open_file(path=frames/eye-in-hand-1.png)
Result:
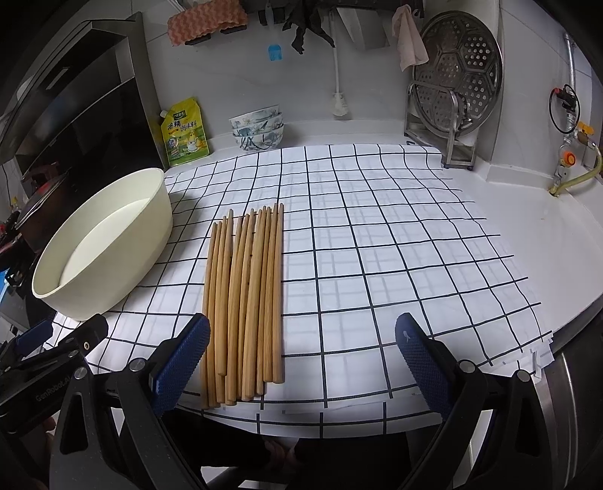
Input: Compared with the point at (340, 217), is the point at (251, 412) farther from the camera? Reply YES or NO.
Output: NO.
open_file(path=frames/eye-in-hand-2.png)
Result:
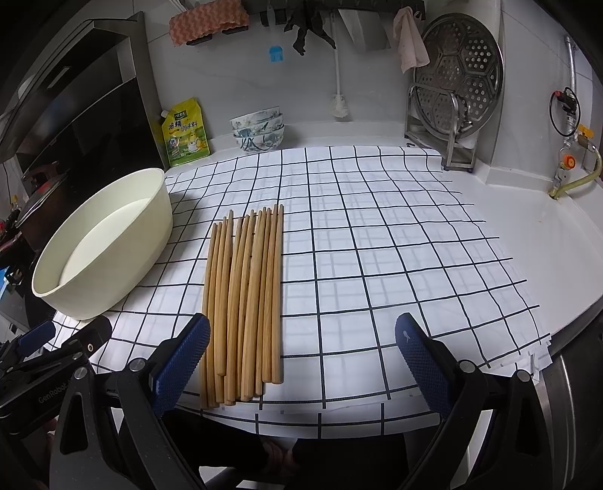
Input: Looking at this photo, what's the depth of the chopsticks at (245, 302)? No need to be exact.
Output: 0.21 m.
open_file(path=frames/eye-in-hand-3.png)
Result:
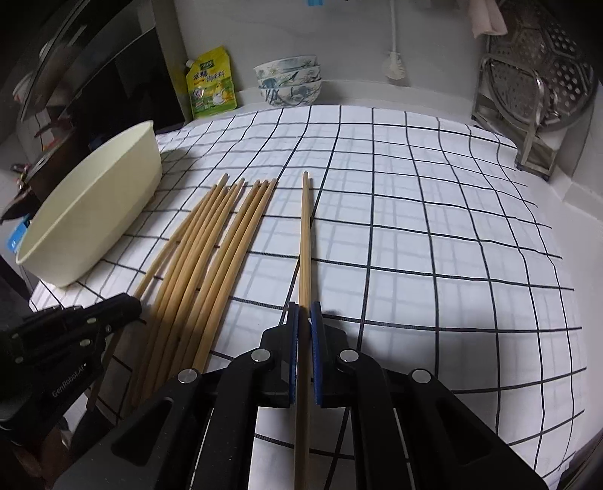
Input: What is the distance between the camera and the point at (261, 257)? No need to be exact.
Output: 0.17 m.
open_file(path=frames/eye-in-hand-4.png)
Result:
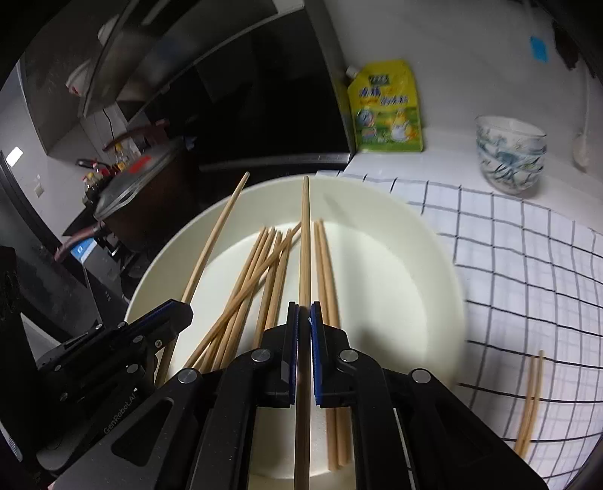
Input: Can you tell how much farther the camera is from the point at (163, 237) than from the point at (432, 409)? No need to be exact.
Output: 0.24 m.
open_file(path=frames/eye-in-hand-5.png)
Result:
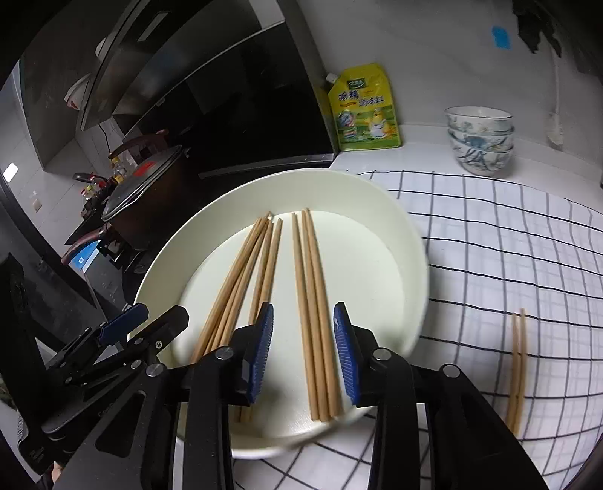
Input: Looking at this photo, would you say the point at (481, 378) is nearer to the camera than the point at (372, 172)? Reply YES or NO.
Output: YES.
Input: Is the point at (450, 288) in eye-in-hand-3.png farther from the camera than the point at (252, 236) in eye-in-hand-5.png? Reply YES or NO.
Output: NO.
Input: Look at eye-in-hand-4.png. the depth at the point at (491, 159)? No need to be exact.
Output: 0.21 m.
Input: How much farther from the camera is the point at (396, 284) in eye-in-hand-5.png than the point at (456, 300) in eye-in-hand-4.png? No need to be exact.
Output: 0.08 m.
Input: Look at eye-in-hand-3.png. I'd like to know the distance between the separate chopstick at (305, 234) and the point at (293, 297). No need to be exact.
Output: 0.05 m.
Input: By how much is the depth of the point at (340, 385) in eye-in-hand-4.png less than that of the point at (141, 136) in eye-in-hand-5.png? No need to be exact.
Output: 0.21 m.
